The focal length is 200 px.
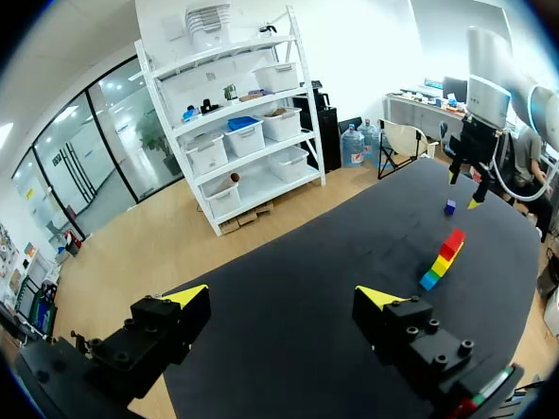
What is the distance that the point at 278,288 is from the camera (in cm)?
41.2

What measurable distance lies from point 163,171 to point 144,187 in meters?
0.412

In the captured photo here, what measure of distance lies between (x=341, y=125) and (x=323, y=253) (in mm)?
2192

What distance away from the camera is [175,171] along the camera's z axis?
2673 millimetres

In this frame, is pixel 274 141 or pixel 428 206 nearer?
pixel 428 206

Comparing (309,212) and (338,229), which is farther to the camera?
(309,212)

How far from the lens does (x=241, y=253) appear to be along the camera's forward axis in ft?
4.849

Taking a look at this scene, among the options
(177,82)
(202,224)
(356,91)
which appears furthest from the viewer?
(356,91)

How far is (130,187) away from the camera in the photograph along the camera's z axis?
7.916 feet

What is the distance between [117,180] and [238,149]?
2.340 metres

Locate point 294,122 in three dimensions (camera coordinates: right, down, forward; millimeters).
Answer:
(122, -710, 1515)

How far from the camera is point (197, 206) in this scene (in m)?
2.105

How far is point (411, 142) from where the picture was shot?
4.299ft

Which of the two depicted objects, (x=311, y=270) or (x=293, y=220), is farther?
(x=293, y=220)

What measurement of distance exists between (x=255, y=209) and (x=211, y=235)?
46.4 cm

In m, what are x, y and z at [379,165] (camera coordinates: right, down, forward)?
(1.006, -0.454, 1.794)

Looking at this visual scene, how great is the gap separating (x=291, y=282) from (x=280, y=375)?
8.13 inches

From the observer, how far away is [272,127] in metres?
1.473

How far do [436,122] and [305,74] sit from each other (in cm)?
233.3

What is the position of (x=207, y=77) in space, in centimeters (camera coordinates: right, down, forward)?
(-62.1, -115.3, 136.8)

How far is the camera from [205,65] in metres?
1.299

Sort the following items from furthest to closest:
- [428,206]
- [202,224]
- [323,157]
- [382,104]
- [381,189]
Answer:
[382,104] > [323,157] > [202,224] > [381,189] > [428,206]

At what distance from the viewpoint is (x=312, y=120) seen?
1559mm
